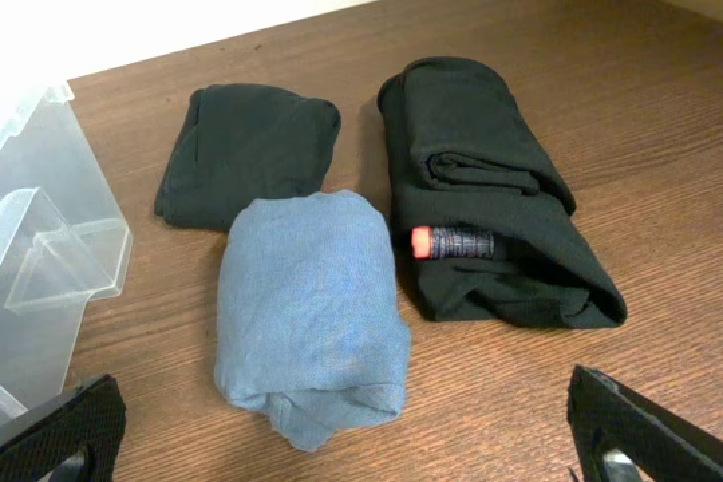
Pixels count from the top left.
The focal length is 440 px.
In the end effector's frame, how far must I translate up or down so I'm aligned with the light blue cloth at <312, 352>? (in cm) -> 4.8 cm down
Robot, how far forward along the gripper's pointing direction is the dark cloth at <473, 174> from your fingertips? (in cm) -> ~18.1 cm
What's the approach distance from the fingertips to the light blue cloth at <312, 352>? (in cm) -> ~7.5 cm
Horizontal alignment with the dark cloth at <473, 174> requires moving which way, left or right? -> Right
